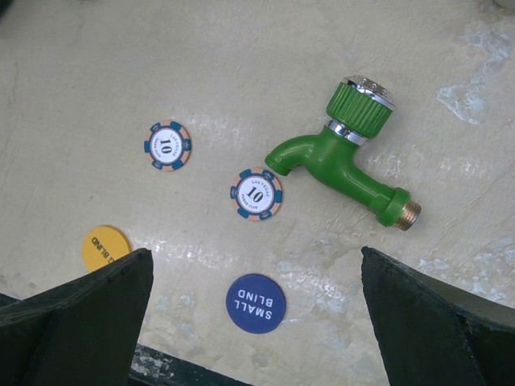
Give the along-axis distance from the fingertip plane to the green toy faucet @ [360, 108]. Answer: Estimated 3.9 inches.
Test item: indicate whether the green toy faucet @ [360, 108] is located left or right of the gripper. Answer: Right, judging by the image.
